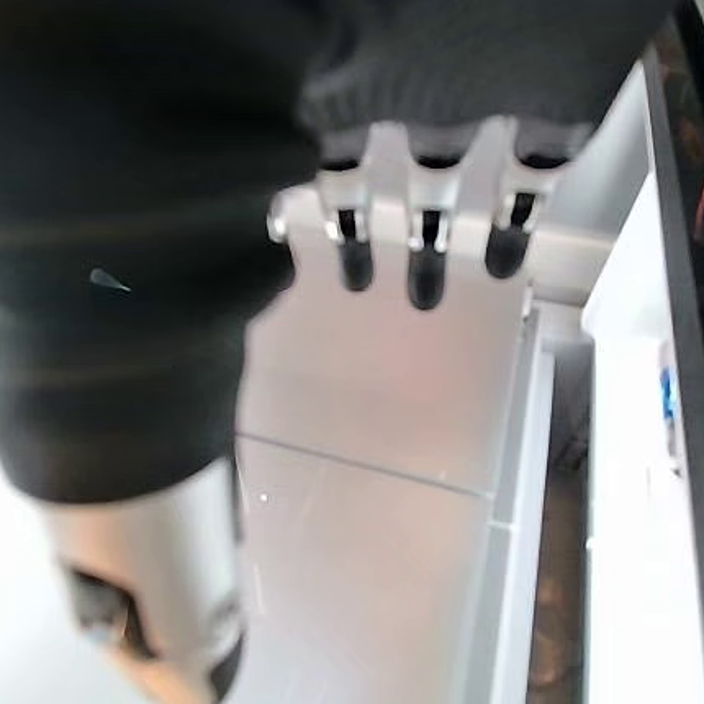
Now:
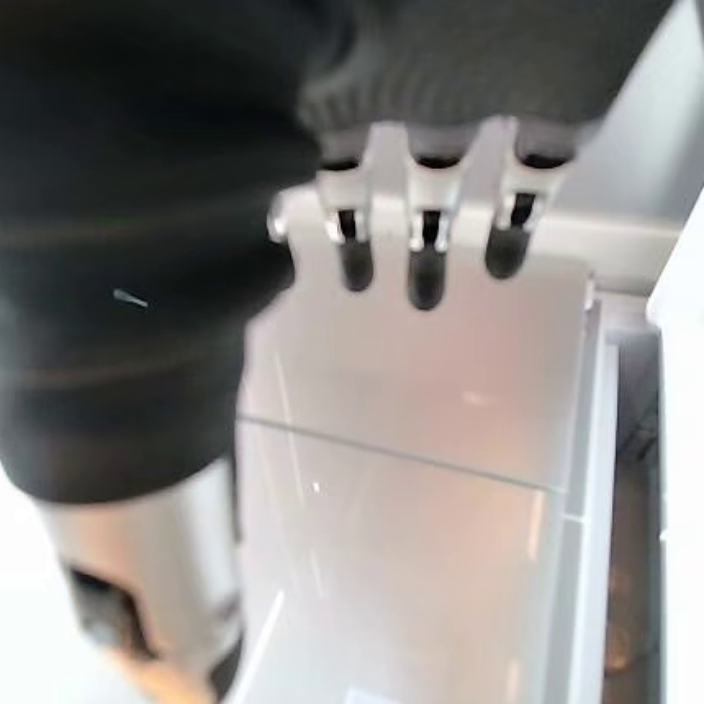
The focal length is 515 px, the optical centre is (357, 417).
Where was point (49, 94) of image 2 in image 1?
on the gripper
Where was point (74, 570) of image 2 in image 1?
on the gripper
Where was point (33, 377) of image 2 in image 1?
on the gripper
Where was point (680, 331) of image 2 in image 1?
[612, 342]
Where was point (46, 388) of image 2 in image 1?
on the gripper
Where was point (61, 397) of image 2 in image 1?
on the gripper
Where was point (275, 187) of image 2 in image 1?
on the gripper
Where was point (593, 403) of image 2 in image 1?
[527, 410]
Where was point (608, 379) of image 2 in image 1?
[542, 386]
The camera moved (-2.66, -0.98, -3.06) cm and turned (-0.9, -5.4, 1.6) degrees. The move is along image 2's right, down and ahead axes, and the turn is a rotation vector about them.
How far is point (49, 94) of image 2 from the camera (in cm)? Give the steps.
Match in image 1: it moves with the camera, so can't triangulate
Estimated depth ≈ 4.3 cm
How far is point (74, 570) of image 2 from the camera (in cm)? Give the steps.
Match in image 1: it moves with the camera, so can't triangulate
Estimated depth ≈ 7.2 cm
